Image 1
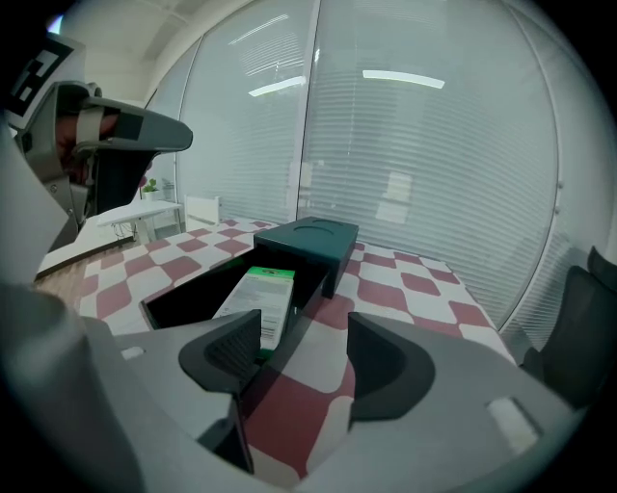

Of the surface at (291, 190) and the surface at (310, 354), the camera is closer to the surface at (310, 354).
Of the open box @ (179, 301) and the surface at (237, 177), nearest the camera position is the open box @ (179, 301).
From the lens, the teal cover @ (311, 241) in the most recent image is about 22.5 cm away.
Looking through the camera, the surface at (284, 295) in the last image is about 16.2 cm away.
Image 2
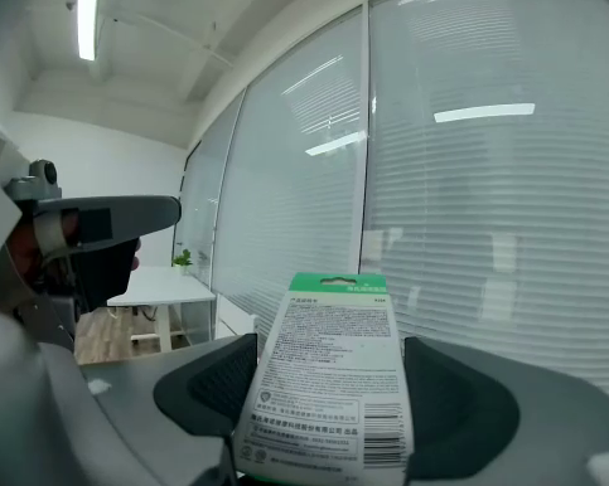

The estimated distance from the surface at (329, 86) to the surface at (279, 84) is 45.8 cm.
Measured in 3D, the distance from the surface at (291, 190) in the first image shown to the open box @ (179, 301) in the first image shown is 47.6 cm.
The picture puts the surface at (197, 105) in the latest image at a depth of 261.8 cm.
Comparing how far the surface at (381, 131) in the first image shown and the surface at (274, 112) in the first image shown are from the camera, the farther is the surface at (274, 112) in the first image shown.
